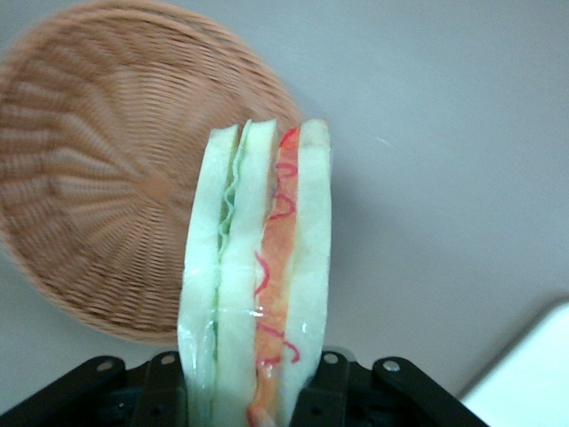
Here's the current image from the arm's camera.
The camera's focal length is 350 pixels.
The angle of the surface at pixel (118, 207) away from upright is 90 degrees.
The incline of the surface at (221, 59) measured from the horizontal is 63 degrees.
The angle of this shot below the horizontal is 74 degrees.
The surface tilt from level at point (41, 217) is 56 degrees.
